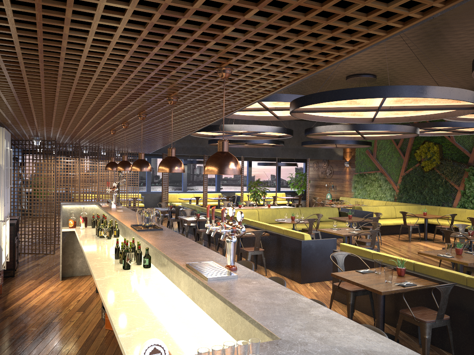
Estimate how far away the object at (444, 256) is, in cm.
650.8
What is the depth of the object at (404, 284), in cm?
478.4
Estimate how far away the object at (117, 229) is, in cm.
666.5
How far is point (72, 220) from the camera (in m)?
7.572
